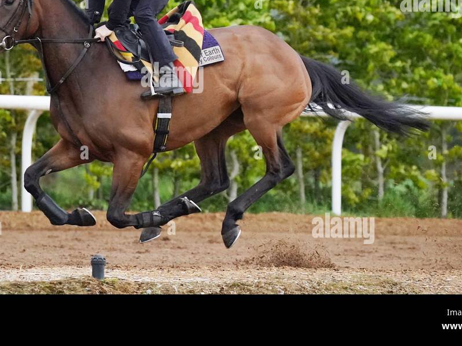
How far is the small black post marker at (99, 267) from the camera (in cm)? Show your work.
Edges: (99, 254), (97, 279)
Physical span across the line of sight ≈ 15.9 cm
Span in pixels = √((99 − 97)² + (279 − 254)²) = 25 px
Focal length ≈ 1740 px
Distance from the camera = focal length × physical span / span in pixels = 1740 × 15.9 / 25 = 1106.6 cm
